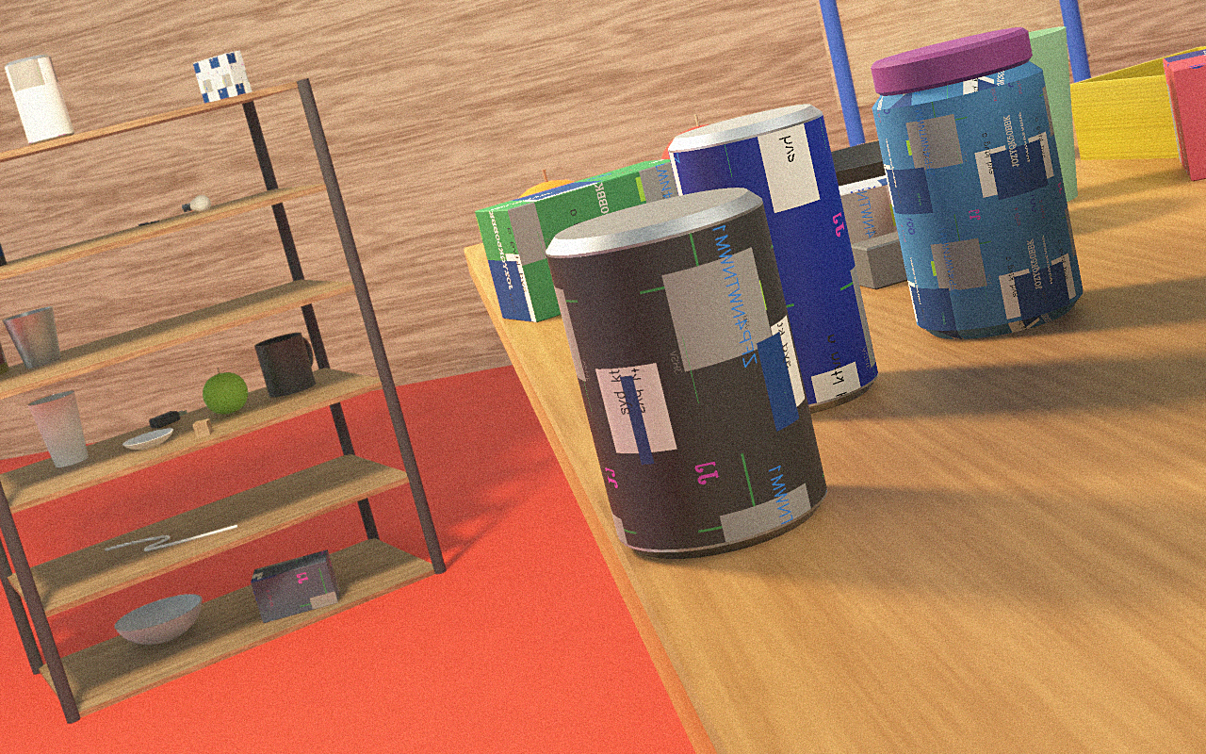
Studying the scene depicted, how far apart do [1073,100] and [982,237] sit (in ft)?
1.65

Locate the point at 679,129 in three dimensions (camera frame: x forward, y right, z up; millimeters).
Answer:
(3931, 191, 614)

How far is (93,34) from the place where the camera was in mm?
4282

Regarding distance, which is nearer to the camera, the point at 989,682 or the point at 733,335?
the point at 989,682

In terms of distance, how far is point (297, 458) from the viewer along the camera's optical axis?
3734 millimetres

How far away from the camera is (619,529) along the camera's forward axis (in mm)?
537

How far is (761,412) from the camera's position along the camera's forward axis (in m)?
0.51

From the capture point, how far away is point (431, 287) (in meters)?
4.22

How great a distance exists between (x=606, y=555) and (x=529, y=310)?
1.500 feet

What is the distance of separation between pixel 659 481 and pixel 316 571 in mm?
2097

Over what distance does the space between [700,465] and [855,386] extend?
17.0cm

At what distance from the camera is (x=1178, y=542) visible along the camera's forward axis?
435mm

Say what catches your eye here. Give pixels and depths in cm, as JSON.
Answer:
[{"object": "can", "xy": [689, 373], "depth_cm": 49.9}]

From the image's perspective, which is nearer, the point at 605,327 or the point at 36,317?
the point at 605,327

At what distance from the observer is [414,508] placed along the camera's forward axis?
3.04m

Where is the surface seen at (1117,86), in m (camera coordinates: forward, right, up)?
(1.095, 0.356, 0.201)

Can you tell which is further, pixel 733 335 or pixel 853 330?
pixel 853 330

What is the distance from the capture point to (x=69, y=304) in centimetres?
453.0
